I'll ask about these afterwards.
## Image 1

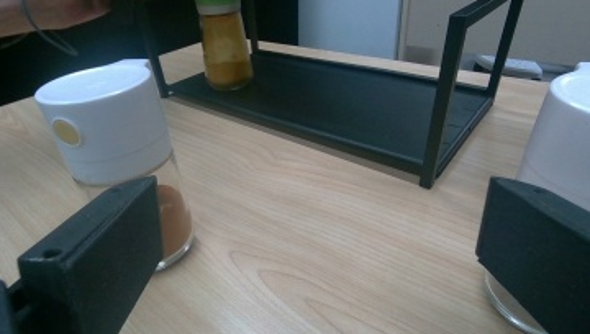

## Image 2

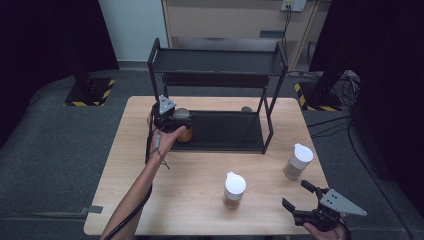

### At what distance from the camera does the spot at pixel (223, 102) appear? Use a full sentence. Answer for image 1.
The spot at pixel (223, 102) appears at a camera distance of 19.0 inches.

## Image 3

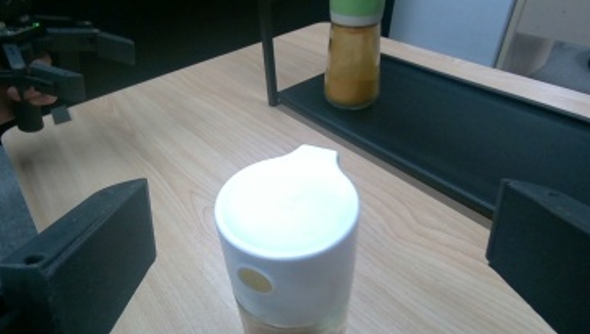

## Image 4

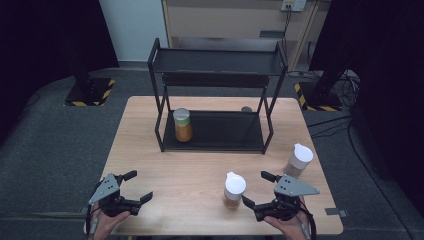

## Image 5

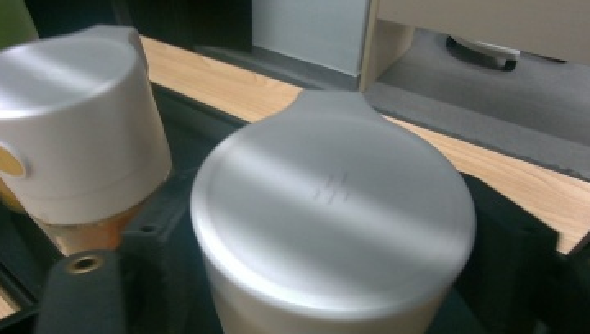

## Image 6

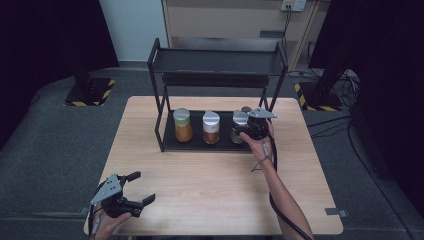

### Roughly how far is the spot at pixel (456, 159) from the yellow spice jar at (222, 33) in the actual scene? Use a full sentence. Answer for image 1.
The distance from the spot at pixel (456, 159) to the yellow spice jar at (222, 33) is 13.0 inches.

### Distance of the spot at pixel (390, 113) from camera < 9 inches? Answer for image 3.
No.

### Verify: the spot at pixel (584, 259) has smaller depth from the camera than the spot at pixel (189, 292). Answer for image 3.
Yes.

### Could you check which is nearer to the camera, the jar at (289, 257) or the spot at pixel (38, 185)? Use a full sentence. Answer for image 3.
Between the jar at (289, 257) and the spot at pixel (38, 185), the one that comes first in depth is the jar at (289, 257).

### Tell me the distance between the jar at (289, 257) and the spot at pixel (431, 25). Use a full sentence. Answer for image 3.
The actual distance between the jar at (289, 257) and the spot at pixel (431, 25) is close to 73.4 inches.

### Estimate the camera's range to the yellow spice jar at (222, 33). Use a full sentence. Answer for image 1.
Along the camera's viewing axis, the yellow spice jar at (222, 33) is 18.6 inches out.

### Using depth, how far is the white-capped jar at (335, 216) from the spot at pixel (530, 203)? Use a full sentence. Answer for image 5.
A straight line from the white-capped jar at (335, 216) to the spot at pixel (530, 203) would be 10.7 inches long.

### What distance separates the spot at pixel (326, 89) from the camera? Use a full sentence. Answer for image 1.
Looking through the camera, the spot at pixel (326, 89) is about 19.7 inches away.

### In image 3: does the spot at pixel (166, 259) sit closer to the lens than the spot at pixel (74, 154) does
Yes.

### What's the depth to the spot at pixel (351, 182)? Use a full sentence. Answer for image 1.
The spot at pixel (351, 182) has a depth from the camera of 12.7 inches.

